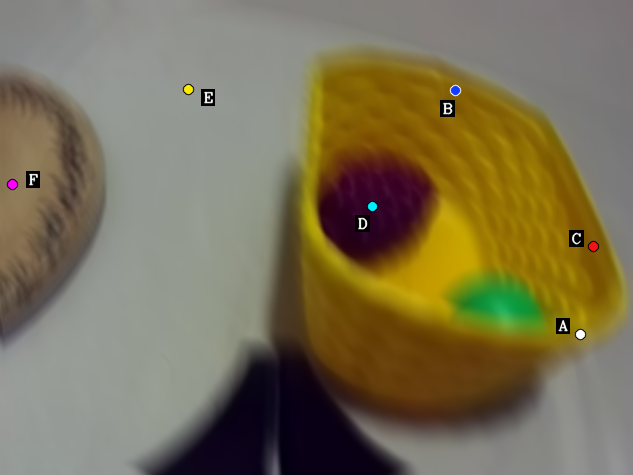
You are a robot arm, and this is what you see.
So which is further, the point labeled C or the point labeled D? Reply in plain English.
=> Looks like the point labeled D.
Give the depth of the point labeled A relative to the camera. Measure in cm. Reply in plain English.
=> The depth is 23.0 centimeters.
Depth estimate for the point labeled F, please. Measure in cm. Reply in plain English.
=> That's 33.9 centimeters.
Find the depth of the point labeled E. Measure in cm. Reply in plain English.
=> Around 47.0 centimeters.
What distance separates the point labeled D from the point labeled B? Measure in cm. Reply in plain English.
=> The distance is about 11.3 centimeters.
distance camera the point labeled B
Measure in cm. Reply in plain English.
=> It's 38.0 centimeters away.
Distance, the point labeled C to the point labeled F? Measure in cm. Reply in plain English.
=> Just about 37.7 centimeters.
